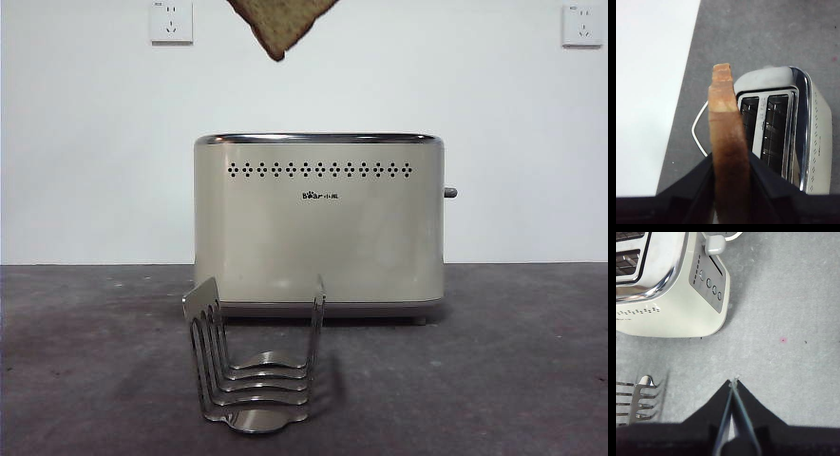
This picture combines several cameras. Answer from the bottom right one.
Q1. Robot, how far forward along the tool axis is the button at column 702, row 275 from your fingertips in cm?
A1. 19.1 centimeters

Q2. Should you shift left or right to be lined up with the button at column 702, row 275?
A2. left

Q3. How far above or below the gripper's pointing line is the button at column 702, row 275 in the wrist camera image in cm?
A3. up: 5.4 centimeters

